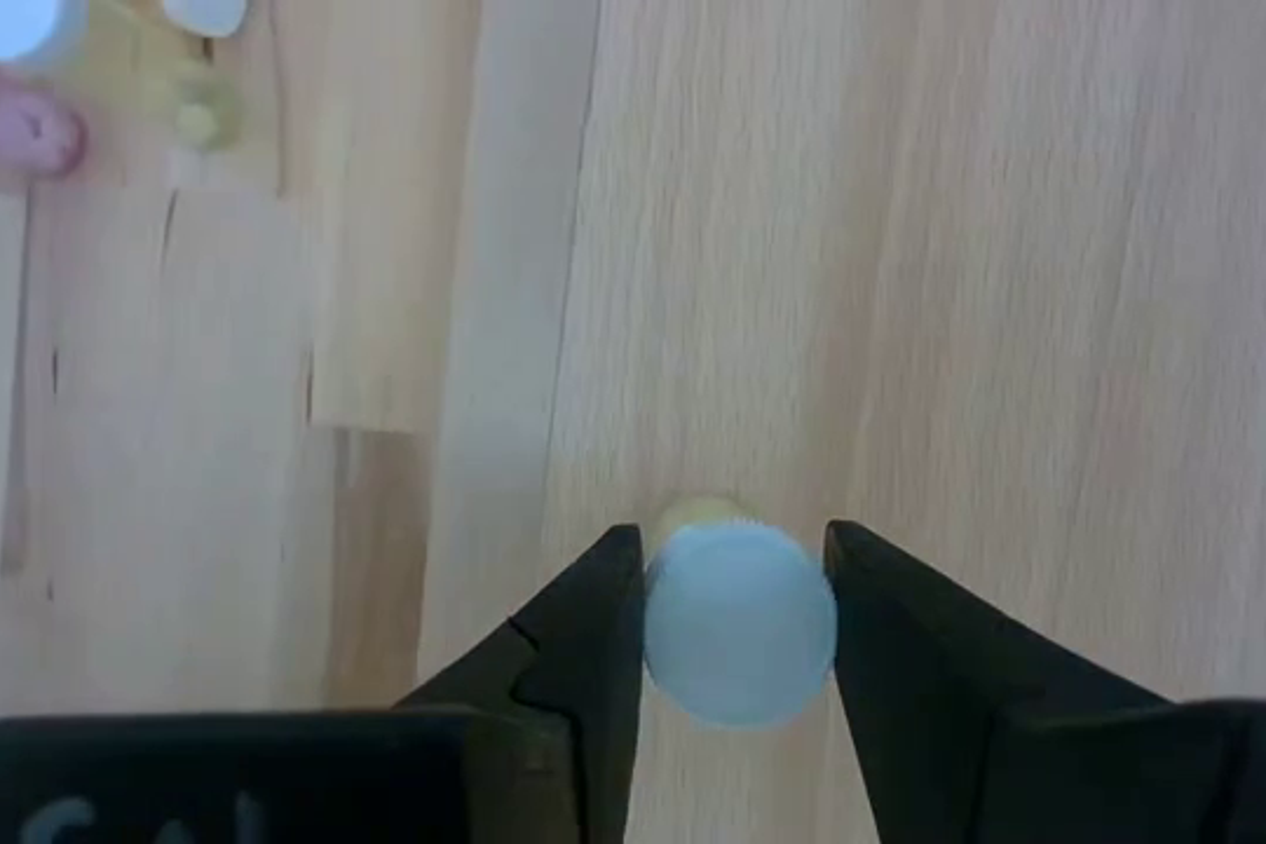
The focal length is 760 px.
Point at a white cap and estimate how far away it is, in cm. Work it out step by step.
Location: (742, 613)
Opposite edges: (740, 523), (740, 727)
Size in pixels = 727 - 523 = 204 px
Actual size ≈ 2.6 cm
Distance from the camera = focal length × actual size / size in pixels = 760 × 2.6 / 204 = 9.7 cm
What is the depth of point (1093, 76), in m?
0.147
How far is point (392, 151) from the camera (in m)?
0.207
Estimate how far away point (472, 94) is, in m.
0.204
